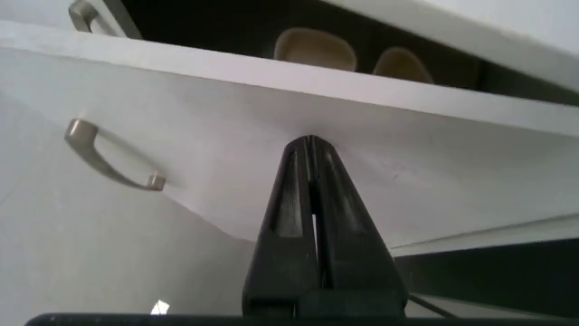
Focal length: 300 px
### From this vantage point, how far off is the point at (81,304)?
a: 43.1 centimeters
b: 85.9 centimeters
b

